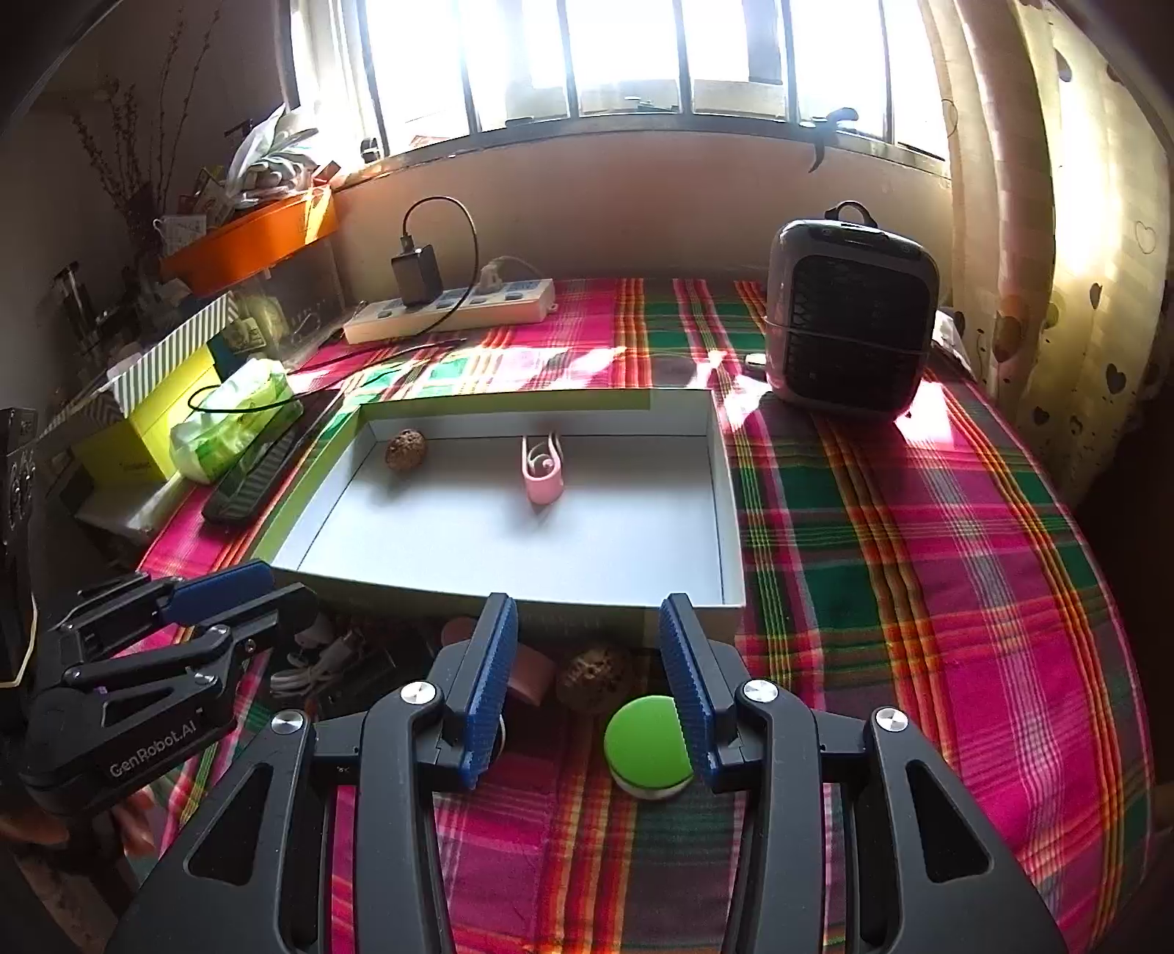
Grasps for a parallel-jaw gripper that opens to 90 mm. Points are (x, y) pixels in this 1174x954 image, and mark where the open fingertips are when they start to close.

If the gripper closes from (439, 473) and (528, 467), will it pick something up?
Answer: No

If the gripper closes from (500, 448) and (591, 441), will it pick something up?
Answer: No

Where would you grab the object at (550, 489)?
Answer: [[509, 478], [583, 470]]

